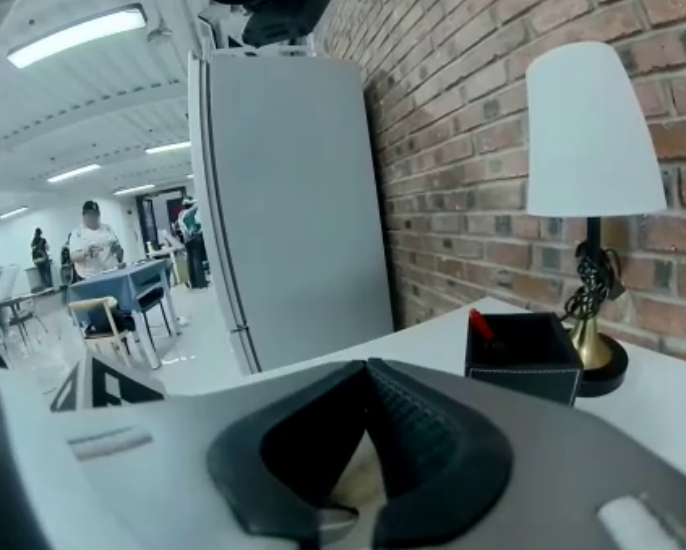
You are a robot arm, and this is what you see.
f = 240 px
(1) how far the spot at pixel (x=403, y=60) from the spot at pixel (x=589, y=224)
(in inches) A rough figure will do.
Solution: 27 inches
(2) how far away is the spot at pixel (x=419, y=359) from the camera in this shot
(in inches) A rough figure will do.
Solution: 15 inches
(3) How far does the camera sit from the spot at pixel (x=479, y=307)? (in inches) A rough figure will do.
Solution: 19 inches
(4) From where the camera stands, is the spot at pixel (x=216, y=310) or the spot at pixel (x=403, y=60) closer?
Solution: The spot at pixel (x=403, y=60)
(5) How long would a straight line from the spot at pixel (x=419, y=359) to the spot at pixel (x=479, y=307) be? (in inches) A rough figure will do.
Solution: 9 inches
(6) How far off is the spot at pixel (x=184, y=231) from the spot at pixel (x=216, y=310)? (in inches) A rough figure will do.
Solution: 75 inches
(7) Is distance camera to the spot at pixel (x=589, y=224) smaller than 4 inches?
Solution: No
